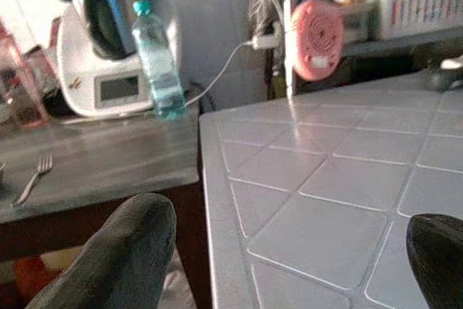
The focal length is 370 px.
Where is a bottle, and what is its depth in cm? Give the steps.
Position in the image: (152, 44)
Endpoints: (141, 64), (172, 54)
Span in pixels = sqrt((172 - 141)^2 + (64 - 54)^2) = 33 px
Real span: about 6.3 cm
Depth = focal length * real span / span in pixels = 370 * 6.3 / 33 = 70.6 cm
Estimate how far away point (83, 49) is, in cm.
85.3
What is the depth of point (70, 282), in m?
0.06
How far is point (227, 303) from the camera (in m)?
0.26
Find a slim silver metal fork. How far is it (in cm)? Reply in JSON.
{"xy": [45, 164], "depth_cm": 61.9}
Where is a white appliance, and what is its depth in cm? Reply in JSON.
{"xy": [100, 86], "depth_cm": 82.4}
